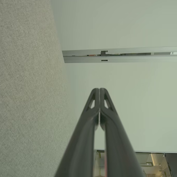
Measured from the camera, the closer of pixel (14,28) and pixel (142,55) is pixel (14,28).
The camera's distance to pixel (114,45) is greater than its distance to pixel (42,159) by 14.7 inches.
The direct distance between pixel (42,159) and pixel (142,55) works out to 25.8 inches.
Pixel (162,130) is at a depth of 37.7 inches.
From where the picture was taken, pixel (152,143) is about 41.9 inches away.
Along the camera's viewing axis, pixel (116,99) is 33.2 inches out.
